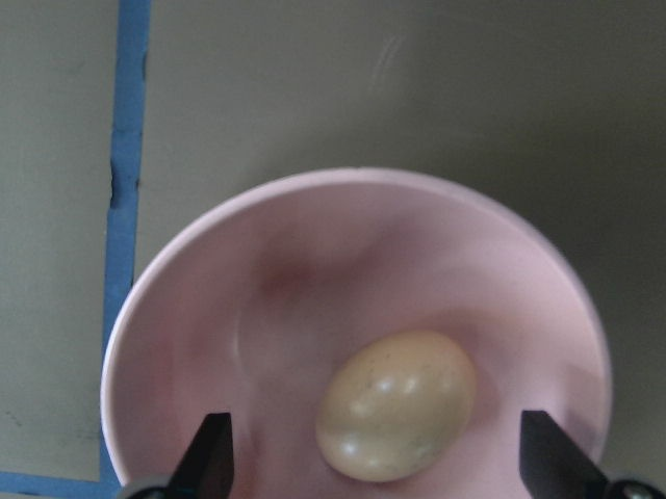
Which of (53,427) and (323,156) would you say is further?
(53,427)

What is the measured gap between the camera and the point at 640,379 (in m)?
0.187

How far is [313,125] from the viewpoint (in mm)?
159

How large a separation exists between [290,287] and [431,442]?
0.068 m

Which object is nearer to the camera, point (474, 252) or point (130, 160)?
point (474, 252)

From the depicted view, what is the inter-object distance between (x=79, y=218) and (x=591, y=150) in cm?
17.9

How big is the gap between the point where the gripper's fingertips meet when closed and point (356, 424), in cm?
0.8

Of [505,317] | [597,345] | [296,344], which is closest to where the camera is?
[597,345]

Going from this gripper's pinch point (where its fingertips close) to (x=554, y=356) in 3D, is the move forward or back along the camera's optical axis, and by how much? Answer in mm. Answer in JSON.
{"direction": "back", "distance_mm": 21}

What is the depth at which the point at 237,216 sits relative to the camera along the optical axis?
4.52 inches

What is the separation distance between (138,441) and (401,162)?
4.62 inches

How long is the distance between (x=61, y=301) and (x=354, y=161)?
0.118 metres

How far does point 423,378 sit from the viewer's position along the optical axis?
0.503 feet

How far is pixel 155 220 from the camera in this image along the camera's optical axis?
0.168 metres

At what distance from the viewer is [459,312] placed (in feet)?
0.544

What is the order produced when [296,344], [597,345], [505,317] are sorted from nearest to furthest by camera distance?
[597,345] → [505,317] → [296,344]

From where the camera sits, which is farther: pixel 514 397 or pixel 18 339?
pixel 18 339

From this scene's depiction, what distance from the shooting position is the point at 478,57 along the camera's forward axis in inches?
6.14

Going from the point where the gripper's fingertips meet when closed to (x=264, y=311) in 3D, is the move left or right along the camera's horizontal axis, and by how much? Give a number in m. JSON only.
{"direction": "left", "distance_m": 0.037}

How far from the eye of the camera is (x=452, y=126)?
161 mm

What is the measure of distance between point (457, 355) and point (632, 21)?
12.2cm

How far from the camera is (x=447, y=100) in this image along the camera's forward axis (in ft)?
0.522

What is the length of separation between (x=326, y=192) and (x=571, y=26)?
0.104 meters

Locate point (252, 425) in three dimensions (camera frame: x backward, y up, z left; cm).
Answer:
(-17.1, -6.3, 3.0)

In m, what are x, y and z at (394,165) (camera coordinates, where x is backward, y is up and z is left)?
(-0.164, 0.028, -0.020)

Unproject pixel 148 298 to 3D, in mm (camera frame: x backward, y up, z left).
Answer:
(-121, -13, 48)

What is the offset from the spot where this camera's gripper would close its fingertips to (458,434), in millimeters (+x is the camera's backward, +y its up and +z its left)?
(4, -2, -27)
